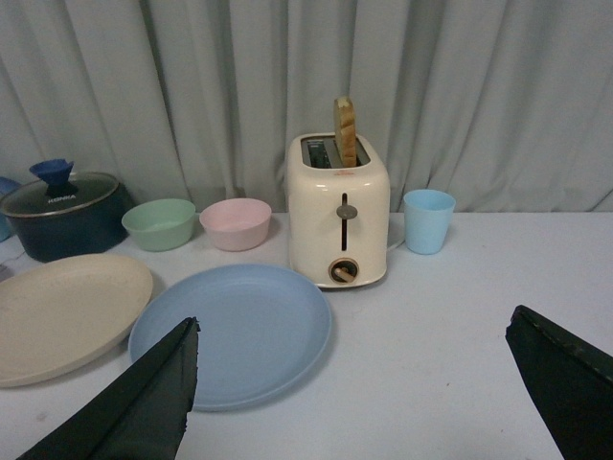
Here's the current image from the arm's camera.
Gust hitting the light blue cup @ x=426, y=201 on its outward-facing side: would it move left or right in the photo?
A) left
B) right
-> A)
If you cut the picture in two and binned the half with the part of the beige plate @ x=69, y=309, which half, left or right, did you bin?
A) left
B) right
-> A)
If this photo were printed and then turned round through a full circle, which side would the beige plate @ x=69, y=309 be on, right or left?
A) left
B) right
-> A)
